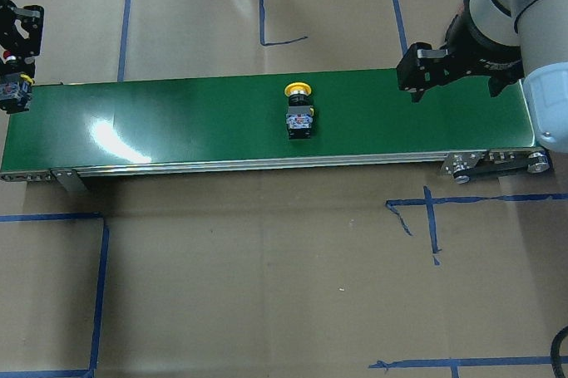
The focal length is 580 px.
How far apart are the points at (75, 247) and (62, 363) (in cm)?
17.3
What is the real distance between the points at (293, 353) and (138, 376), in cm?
21.5
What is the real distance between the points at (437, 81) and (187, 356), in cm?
47.8
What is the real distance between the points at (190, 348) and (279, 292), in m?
0.147
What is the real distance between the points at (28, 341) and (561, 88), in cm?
72.9
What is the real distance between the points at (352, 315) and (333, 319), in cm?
2.8
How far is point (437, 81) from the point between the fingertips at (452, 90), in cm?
7.9
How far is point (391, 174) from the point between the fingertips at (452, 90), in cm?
22.7
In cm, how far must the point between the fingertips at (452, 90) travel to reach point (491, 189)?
24.5
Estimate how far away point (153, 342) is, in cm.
80.5
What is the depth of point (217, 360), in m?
0.793
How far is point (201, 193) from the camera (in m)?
0.903
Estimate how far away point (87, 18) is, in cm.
105.8
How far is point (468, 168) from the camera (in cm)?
86.0
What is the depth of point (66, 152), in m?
0.867
